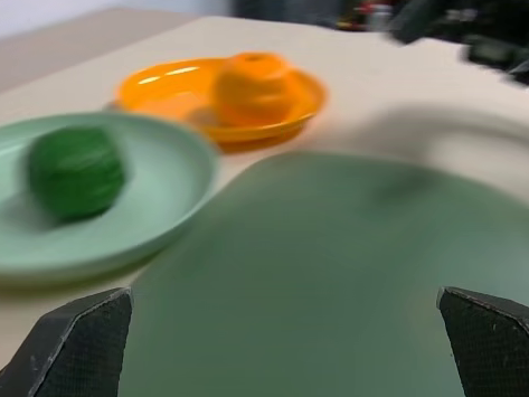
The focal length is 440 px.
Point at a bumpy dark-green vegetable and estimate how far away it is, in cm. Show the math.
Pixel: (74, 168)
Edge pixels: (28, 185), (120, 161)
Size in the image = √((120 − 28)² + (185 − 161)²) = 95 px
Actual size ≈ 5.3 cm
Distance = focal length × actual size / size in the image = 440 × 5.3 / 95 = 24.5 cm
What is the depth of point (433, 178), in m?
0.317
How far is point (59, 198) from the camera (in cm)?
25.2
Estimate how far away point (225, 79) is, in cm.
35.4
